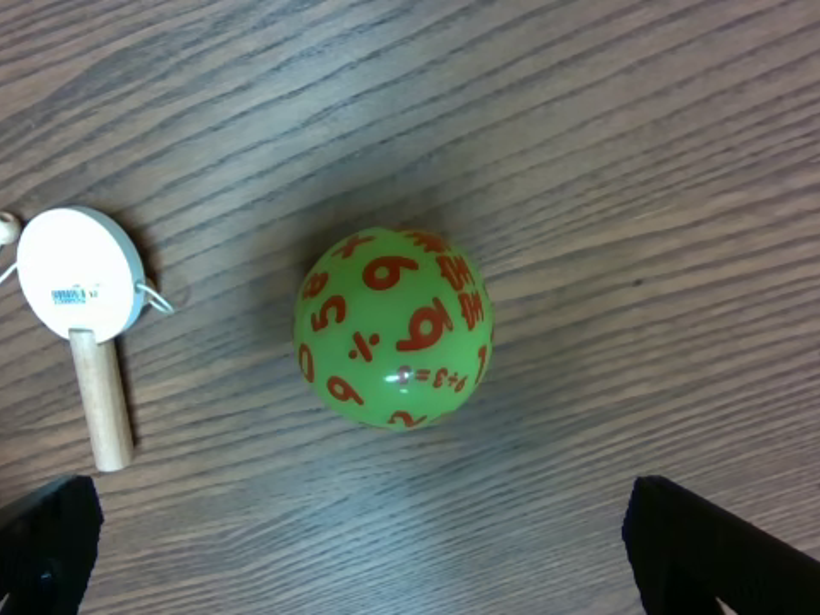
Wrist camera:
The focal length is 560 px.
Is the wooden handle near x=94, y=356 less than 19 cm from the gripper's fingertips? (Y/N) Answer: Y.
Estimate the sideways and vertical offset of the green numbered ball from the gripper's line of sight. Answer in centimeters. Reply in plain English. Answer: In the plane normal to the approach direction, the tool must move to align with the green numbered ball by 1.1 cm right and 0.7 cm up.
How much more forward travel do the fingers need to be level with the green numbered ball in centimeters? Reply in plain English. Answer: The green numbered ball lies ahead of the gripper tips, along the gripper axis, by 6.7 cm.
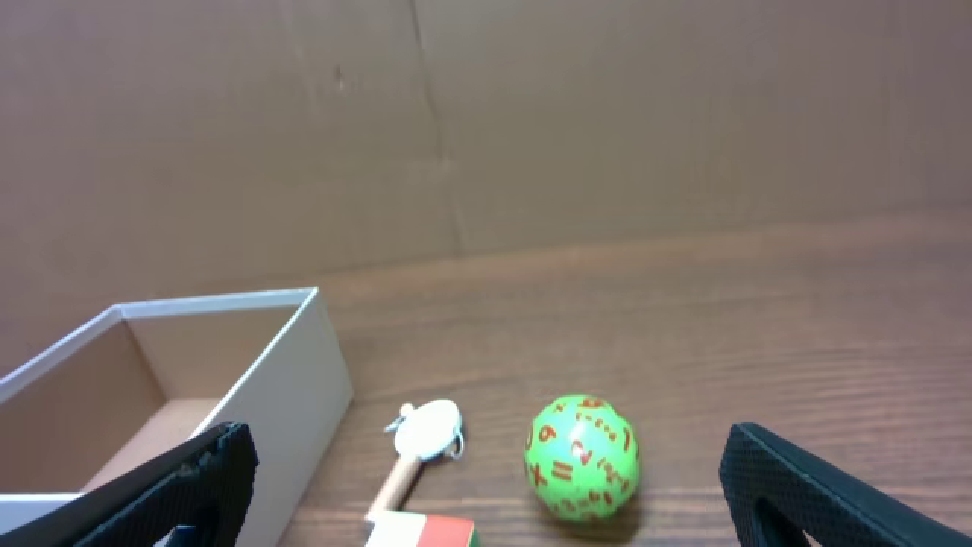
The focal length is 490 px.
Is the green numbered ball less than 10 cm from the gripper's fingertips? (Y/N) Answer: N.
Estimate the sideways and vertical offset of the wooden handle from the gripper's line of sight. Answer in centimeters. Reply in plain English. Answer: In the plane normal to the approach direction, the tool must move to align with the wooden handle by 5.3 cm left and 17.9 cm down.
How much more forward travel do the fingers need to be level with the wooden handle in centimeters? Reply in plain English. Answer: The wooden handle lies ahead of the gripper tips, along the gripper axis, by 15.7 cm.
